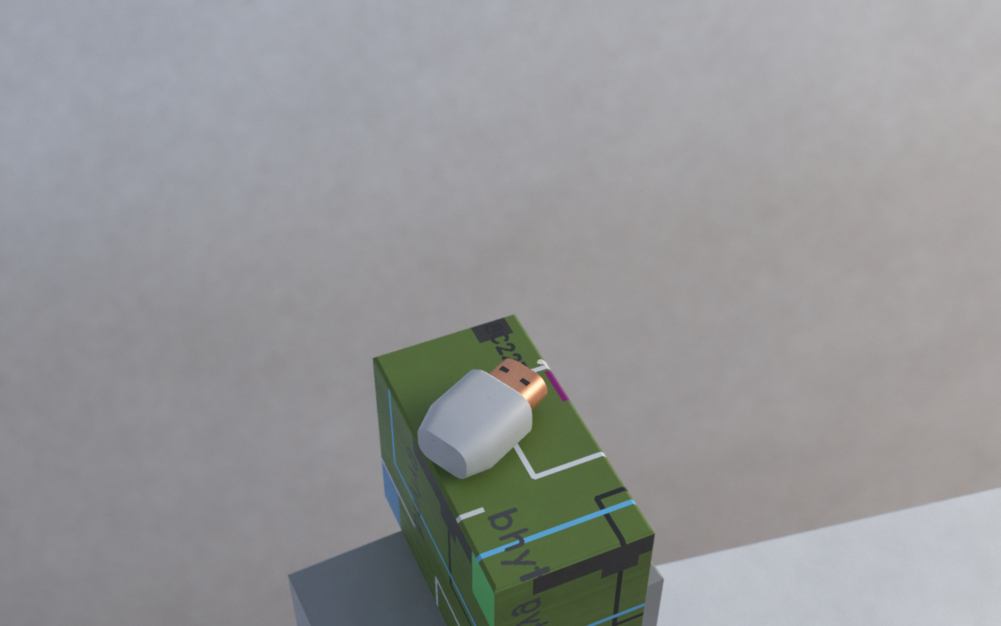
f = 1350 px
Input: So which is further, the box seen at [514, 512] or the point at [633, 165]?
a: the point at [633, 165]
b: the box seen at [514, 512]
Output: a
Input: How far from the camera would you say the point at [392, 523] is?
a: 0.829 meters
b: 1.361 meters
Output: a
Input: Is the plug seen at [481, 418] or the point at [208, 55] the nearer one?
a: the point at [208, 55]
b: the plug seen at [481, 418]
Output: b
Input: If I'm looking through this camera, how far away is the point at [315, 558]?
a: 0.833 meters
b: 3.653 meters
c: 0.398 meters
d: 1.744 meters
Output: a
Input: How far from the camera would you say the point at [584, 473] is?
a: 0.273 meters
b: 0.484 meters
Output: a
Input: how far away is the point at [504, 542] from the camera in this shot
a: 0.162 meters
b: 0.261 meters
Output: b
